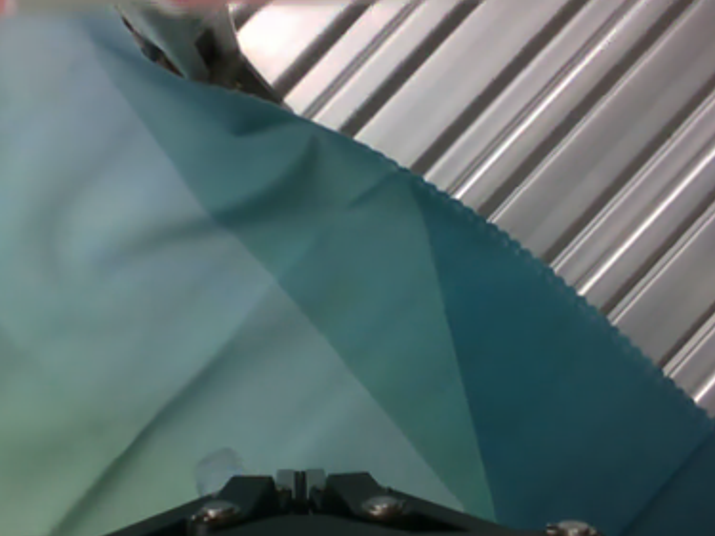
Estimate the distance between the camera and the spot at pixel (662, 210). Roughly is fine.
The scene depth at the spot at pixel (662, 210) is 45 centimeters.
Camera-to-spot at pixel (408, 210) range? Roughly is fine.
The z-distance from the camera to the spot at pixel (408, 210) is 43 centimeters.
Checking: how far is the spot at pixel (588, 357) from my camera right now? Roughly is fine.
Judging by eye, the spot at pixel (588, 357) is 45 centimeters from the camera.
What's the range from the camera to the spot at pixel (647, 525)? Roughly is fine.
The depth of the spot at pixel (647, 525) is 45 centimeters.
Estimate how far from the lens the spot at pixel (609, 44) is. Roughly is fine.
The z-distance from the camera to the spot at pixel (609, 44) is 45 centimeters.
